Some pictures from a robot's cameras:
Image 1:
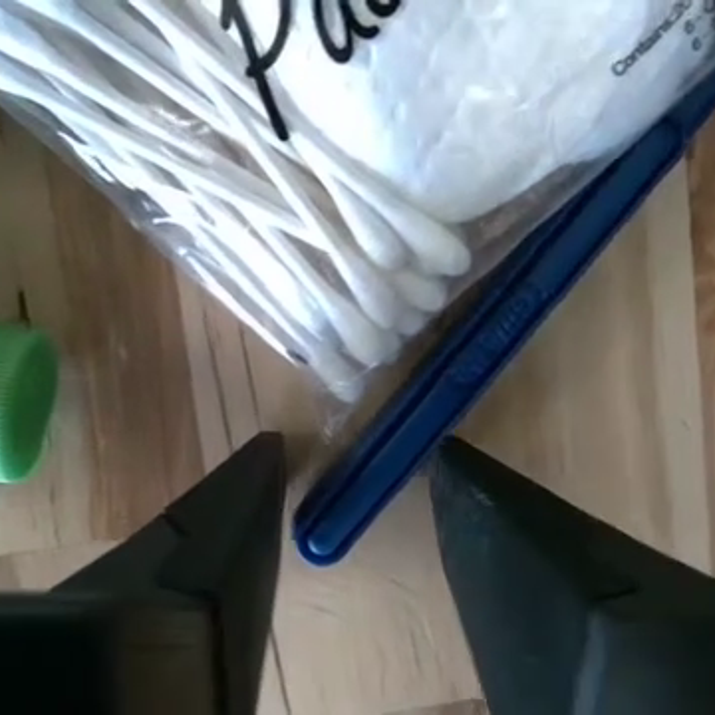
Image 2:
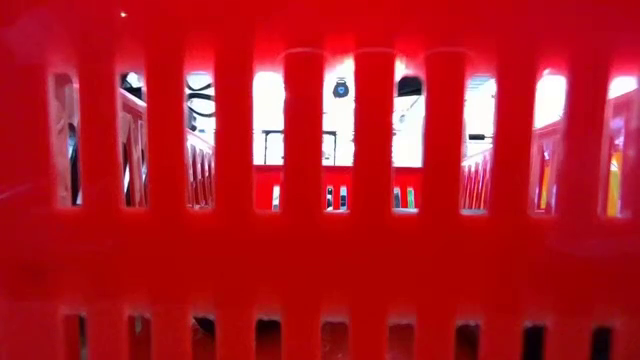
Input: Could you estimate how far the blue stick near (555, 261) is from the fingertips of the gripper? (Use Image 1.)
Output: About 1.8 in
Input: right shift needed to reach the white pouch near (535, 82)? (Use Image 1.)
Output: Yes
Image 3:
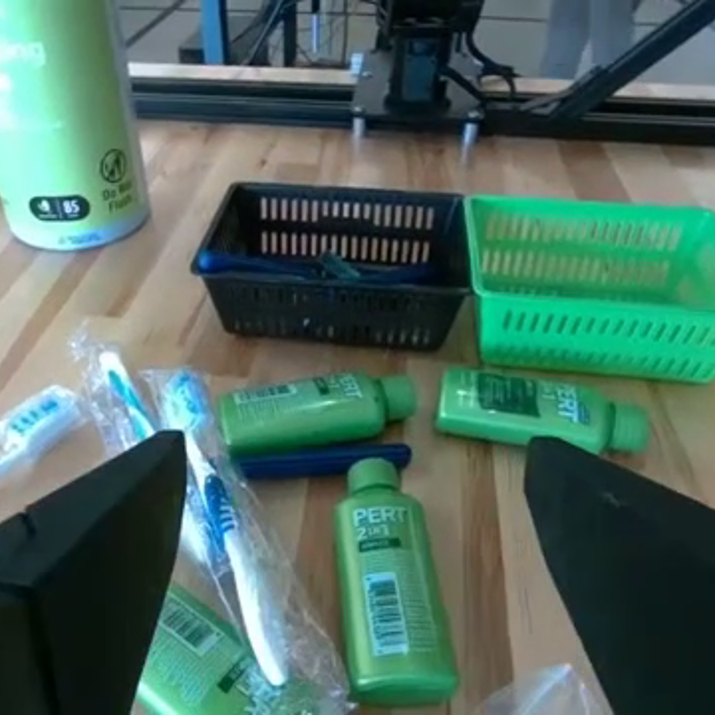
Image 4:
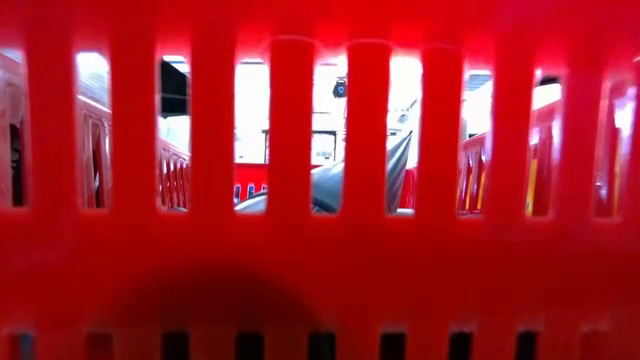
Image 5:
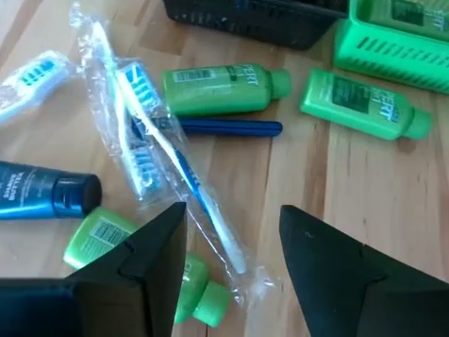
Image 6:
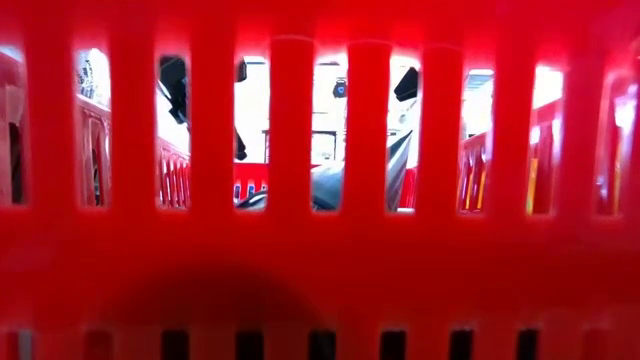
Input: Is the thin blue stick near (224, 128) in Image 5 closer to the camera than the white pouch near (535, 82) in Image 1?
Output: No
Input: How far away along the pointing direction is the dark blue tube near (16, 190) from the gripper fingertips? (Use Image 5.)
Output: About 3.0 in
